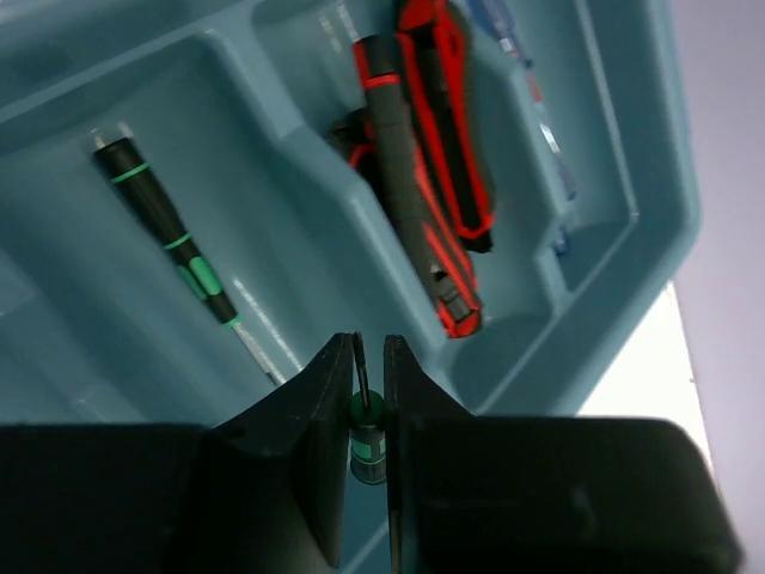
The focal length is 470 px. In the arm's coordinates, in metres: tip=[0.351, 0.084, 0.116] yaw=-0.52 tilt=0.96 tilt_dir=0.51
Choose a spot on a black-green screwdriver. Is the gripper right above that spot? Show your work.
Black-green screwdriver: at (363, 437)
Spot straight below the gripper: (245, 306)
Offset right in the image ≈ -0.017 m, ignoring height (the point only appears right of the landing spot because of the viewpoint)
Offset up in the image ≈ -0.018 m
Image right, in the arm's axes = (cos(yaw), sin(yaw)) = (cos(-0.52), sin(-0.52)) = (0.868, -0.497)
Image up, in the arm's axes = (-sin(yaw), cos(yaw)) = (0.497, 0.868)
Move = offset right × image right + offset up × image up = -0.017 × (0.868, -0.497) + (-0.018) × (0.497, 0.868) = (-0.024, -0.007) m
Target = tip + move = (0.351, 0.084) + (-0.024, -0.007) = (0.327, 0.077) m
Distance to move = √((-0.024)² + (-0.007)²) = 0.025 m
Lined up (within 0.02 m)? 0.025 ≥ 0.02, so no
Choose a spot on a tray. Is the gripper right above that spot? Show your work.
Tray: at (646, 215)
Spot straight below the gripper: (245, 306)
Offset right in the image ≈ 0.304 m
Offset up in the image ≈ 0.053 m
Image right, in the arm's axes = (cos(yaw), sin(yaw)) = (cos(-0.52), sin(-0.52)) = (0.868, -0.497)
Image up, in the arm's axes = (-sin(yaw), cos(yaw)) = (0.497, 0.868)
Move = offset right × image right + offset up × image up = 0.304 × (0.868, -0.497) + 0.053 × (0.497, 0.868) = (0.290, -0.105) m
Target = tip + move = (0.351, 0.084) + (0.290, -0.105) = (0.641, -0.021) m
Distance to move = √(0.290² + (-0.105)²) = 0.308 m
Lined up (within 0.02 m)? 0.308 ≥ 0.02, so no
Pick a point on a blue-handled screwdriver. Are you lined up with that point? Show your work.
Blue-handled screwdriver: at (499, 20)
Spot straight below the gripper: (245, 306)
Offset right in the image ≈ 0.169 m
Offset up in the image ≈ 0.178 m
Image right, in the arm's axes = (cos(yaw), sin(yaw)) = (cos(-0.52), sin(-0.52)) = (0.868, -0.497)
Image up, in the arm's axes = (-sin(yaw), cos(yaw)) = (0.497, 0.868)
Move = offset right × image right + offset up × image up = 0.169 × (0.868, -0.497) + 0.178 × (0.497, 0.868) = (0.235, 0.071) m
Target = tip + move = (0.351, 0.084) + (0.235, 0.071) = (0.586, 0.155) m
Distance to move = √(0.235² + 0.071²) = 0.245 m
Lined up (within 0.02 m)? 0.245 ≥ 0.02, so no
